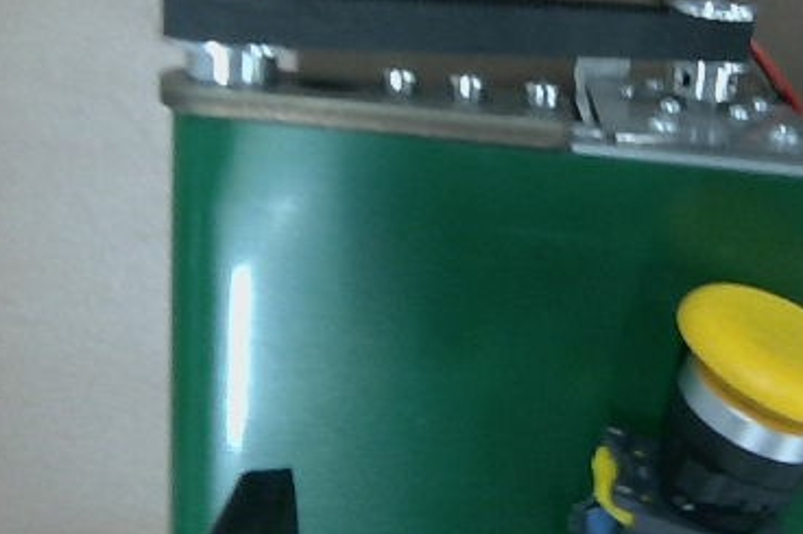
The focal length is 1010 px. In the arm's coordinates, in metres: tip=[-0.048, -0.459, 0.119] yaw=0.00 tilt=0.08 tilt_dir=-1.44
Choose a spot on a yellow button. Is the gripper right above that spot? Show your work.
Yellow button: pixel (782, 360)
Where the gripper would land: (578, 357)
Error right in the picture: about 0.037 m
Error up in the picture: about 0.007 m
Picture right, in the arm's axes = (cos(yaw), sin(yaw)) = (cos(0.00), sin(0.00)) = (1.000, 0.000)
Picture up, in the arm's axes = (-sin(yaw), cos(yaw)) = (0.000, 1.000)
Move = error right * picture right + error up * picture up = 0.037 * (1.000, 0.000) + 0.007 * (0.000, 1.000) = (0.037, 0.007) m
Goal = tip + move = (-0.048, -0.459) + (0.037, 0.007) = (-0.011, -0.452) m
Length of the move = sqrt(0.037^2 + 0.007^2) = 0.038 m
Lined up (within 0.02 m)? 0.038 >= 0.02, so no
